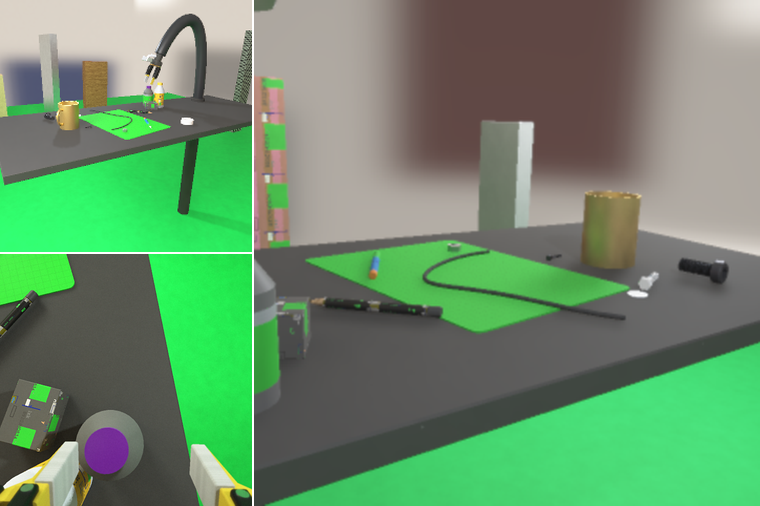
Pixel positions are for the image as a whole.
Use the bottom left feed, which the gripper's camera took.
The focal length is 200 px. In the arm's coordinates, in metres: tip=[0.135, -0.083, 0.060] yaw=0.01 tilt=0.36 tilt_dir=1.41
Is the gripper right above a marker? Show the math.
Marker: at (0, 330)
Spot straight below the gripper: (131, 450)
Gap right in the image ≈ -0.173 m
Gap up in the image ≈ 0.135 m
Image right, in the arm's axes = (cos(yaw), sin(yaw)) = (cos(0.01), sin(0.01)) = (1.000, 0.010)
Image up, in the arm's axes = (-sin(yaw), cos(yaw)) = (-0.010, 1.000)
Move = gap right × image right + gap up × image up = -0.173 × (1.000, 0.010) + 0.135 × (-0.010, 1.000) = (-0.174, 0.133) m
New position = tip + move = (0.135, -0.083) + (-0.174, 0.133) = (-0.039, 0.050) m
Length of the move = √((-0.174)² + 0.133²) = 0.219 m
Lined up (within 0.02 m)? 0.219 ≥ 0.02, so no
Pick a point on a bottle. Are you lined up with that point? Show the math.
Bottle: at (110, 445)
Spot straight below the gripper: (131, 450)
Gap right in the image ≈ -0.016 m
Gap up in the image ≈ 0.005 m
Image right, in the arm's axes = (cos(yaw), sin(yaw)) = (cos(0.01), sin(0.01)) = (1.000, 0.010)
Image up, in the arm's axes = (-sin(yaw), cos(yaw)) = (-0.010, 1.000)
Move = gap right × image right + gap up × image up = -0.016 × (1.000, 0.010) + 0.005 × (-0.010, 1.000) = (-0.016, 0.005) m
New position = tip + move = (0.135, -0.083) + (-0.016, 0.005) = (0.119, -0.078) m
Length of the move = √((-0.016)² + 0.005²) = 0.017 m
Lined up (within 0.02 m)? 0.017 < 0.02, so yes
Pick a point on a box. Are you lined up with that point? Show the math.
Box: at (33, 416)
Spot straight below the gripper: (131, 450)
Gap right in the image ≈ -0.104 m
Gap up in the image ≈ 0.025 m
Image right, in the arm's axes = (cos(yaw), sin(yaw)) = (cos(0.01), sin(0.01)) = (1.000, 0.010)
Image up, in the arm's axes = (-sin(yaw), cos(yaw)) = (-0.010, 1.000)
Move = gap right × image right + gap up × image up = -0.104 × (1.000, 0.010) + 0.025 × (-0.010, 1.000) = (-0.104, 0.024) m
New position = tip + move = (0.135, -0.083) + (-0.104, 0.024) = (0.031, -0.059) m
Length of the move = √((-0.104)² + 0.024²) = 0.107 m
Lined up (within 0.02 m)? 0.107 ≥ 0.02, so no
